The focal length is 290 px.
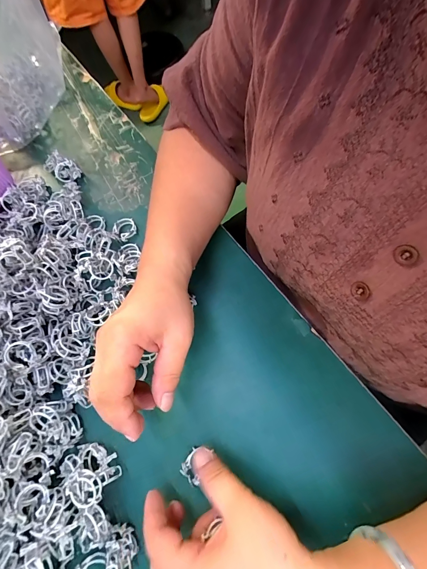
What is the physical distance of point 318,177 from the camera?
0.629ft

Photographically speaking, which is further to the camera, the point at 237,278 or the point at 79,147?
the point at 79,147

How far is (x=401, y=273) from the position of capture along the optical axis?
0.179 m

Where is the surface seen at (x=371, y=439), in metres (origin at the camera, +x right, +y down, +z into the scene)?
(0.141, 0.138, 0.257)

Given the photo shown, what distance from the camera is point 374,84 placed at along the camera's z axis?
0.157m

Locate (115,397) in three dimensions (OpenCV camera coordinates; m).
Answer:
(-0.065, 0.075, 0.191)

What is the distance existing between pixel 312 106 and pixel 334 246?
0.090 metres

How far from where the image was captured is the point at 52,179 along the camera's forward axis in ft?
1.251

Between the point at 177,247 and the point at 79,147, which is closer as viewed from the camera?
the point at 177,247

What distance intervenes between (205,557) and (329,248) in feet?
0.712

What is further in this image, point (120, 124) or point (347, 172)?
point (120, 124)

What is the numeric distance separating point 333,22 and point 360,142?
2.52 inches

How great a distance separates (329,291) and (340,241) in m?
0.040

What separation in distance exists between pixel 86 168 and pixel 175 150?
0.522 ft

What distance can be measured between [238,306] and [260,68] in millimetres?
203

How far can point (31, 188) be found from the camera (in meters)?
0.363

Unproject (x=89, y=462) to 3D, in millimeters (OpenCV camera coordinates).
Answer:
(-115, 165, 268)

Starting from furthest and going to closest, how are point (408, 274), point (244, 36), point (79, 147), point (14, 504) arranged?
point (79, 147) → point (14, 504) → point (244, 36) → point (408, 274)

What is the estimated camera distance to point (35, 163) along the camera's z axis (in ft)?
1.293

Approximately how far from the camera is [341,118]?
17.4cm

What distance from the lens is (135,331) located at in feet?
0.661

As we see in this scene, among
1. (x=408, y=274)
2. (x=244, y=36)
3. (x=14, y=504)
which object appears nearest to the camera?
(x=408, y=274)

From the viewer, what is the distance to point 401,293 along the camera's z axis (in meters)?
0.181
